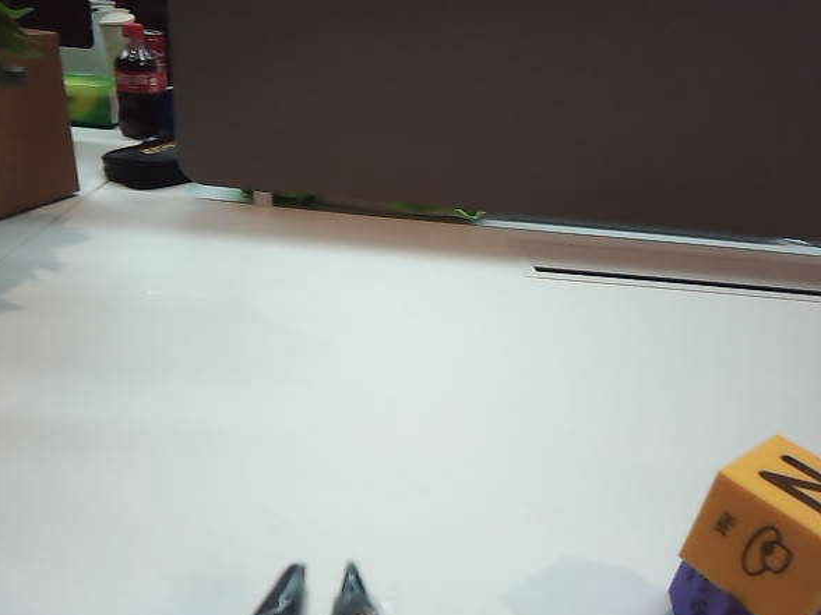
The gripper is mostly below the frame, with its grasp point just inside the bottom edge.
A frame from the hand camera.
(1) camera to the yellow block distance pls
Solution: Roughly 25.0 cm.
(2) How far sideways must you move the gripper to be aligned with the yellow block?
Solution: 15.3 cm right, roughly.
